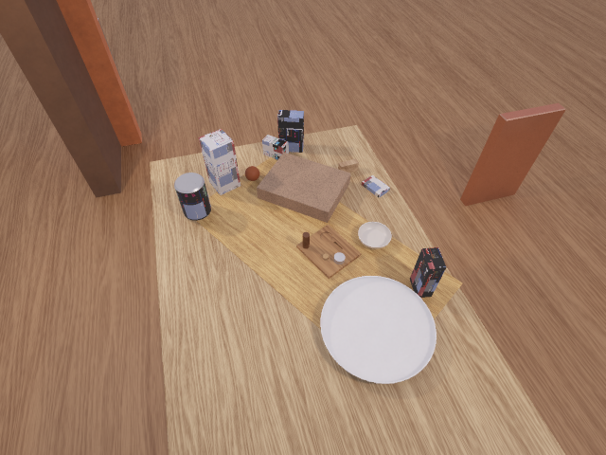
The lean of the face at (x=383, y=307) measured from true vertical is 90 deg.
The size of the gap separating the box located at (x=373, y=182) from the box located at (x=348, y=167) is 2 inches.
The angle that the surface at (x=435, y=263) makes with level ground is 2 deg.
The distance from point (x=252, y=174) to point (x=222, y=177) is 4 inches.
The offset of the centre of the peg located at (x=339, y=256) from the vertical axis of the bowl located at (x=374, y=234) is 5 inches.
